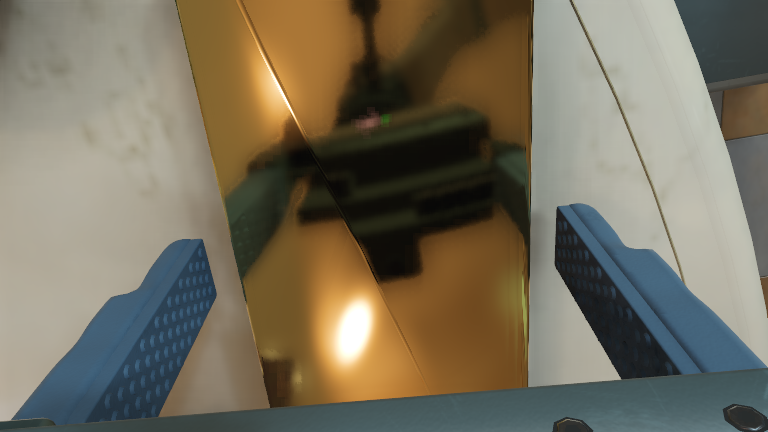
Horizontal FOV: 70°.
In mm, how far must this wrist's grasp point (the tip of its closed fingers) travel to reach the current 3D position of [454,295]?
29

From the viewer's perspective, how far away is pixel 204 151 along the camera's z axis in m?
0.17

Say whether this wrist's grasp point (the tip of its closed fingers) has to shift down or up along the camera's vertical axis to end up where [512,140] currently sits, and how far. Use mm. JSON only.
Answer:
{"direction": "up", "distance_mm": 28}

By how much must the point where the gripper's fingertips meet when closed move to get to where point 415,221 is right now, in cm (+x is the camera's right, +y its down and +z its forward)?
(0.9, -0.9, -2.8)

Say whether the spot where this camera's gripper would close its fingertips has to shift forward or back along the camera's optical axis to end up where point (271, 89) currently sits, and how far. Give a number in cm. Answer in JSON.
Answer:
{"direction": "back", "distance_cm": 4.1}

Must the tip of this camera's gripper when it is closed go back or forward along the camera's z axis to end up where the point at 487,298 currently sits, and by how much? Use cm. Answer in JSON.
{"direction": "back", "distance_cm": 1.8}

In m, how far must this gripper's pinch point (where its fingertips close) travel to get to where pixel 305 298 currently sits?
0.03

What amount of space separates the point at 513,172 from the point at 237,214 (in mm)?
67

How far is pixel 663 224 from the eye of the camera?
0.19 metres

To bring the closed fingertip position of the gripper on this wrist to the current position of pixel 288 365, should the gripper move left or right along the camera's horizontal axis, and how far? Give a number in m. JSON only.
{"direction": "left", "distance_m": 0.026}

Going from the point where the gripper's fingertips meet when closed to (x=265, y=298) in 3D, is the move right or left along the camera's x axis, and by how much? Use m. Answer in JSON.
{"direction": "left", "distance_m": 0.030}

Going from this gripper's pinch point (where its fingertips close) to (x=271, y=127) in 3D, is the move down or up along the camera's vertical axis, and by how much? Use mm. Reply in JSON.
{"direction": "up", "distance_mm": 31}

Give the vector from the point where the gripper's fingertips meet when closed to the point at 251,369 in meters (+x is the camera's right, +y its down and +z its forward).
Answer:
(-0.050, 0.048, 0.047)

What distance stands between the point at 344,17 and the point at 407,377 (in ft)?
0.32

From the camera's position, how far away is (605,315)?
0.13 m

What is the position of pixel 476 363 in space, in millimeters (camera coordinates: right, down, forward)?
(26, 41, 154)

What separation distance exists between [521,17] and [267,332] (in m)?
0.10

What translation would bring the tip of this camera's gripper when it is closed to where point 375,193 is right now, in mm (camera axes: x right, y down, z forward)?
(-1, -16, -31)

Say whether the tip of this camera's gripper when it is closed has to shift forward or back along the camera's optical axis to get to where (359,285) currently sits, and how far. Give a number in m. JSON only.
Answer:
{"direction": "back", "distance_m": 0.020}

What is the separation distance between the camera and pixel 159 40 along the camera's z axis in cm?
16.1
